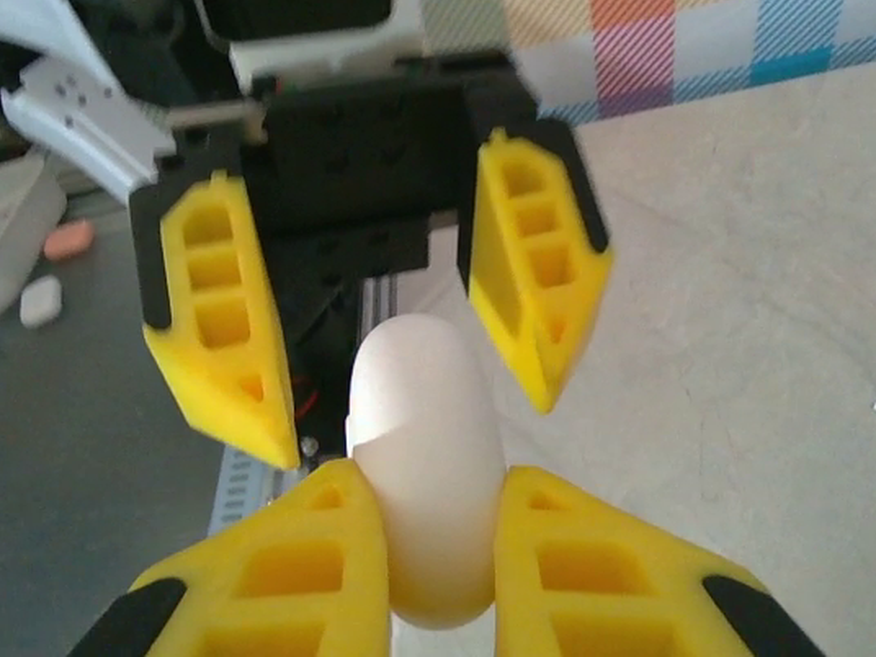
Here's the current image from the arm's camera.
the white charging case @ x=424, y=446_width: 2 cm
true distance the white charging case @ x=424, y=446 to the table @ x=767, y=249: 54 cm
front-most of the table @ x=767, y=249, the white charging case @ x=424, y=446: The white charging case
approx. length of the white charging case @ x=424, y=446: 4 cm
